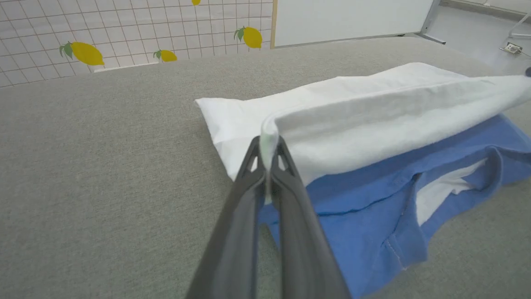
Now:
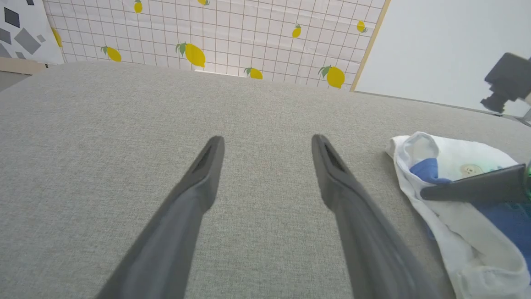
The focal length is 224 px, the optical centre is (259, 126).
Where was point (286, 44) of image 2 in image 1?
[190, 14]
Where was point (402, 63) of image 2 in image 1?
[309, 8]
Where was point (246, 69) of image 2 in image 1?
[155, 54]
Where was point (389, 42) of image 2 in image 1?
out of view
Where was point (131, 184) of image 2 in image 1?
[26, 244]
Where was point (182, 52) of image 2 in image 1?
[69, 54]
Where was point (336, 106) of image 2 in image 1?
[251, 69]
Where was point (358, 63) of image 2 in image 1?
[270, 18]
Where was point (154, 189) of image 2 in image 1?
[57, 239]
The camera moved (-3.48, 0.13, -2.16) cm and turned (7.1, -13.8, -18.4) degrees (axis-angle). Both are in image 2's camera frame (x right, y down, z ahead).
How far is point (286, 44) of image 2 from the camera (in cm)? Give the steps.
In image 1: (190, 14)
Lens distortion: small
With the camera's turn undone = (190, 14) rotated by (-7.1, 13.8, 18.4) degrees = (278, 42)
Shift in x = 278 - 286 = -8 px, too small to triangulate
Estimated depth ~ 86.9 cm
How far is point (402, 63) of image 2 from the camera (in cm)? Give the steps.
In image 1: (309, 8)
Lens distortion: small
With the camera's turn undone = (309, 8) rotated by (-7.1, 13.8, 18.4) degrees = (398, 62)
Shift in x = 398 - 402 = -4 px, too small to triangulate
Estimated depth ~ 106.6 cm
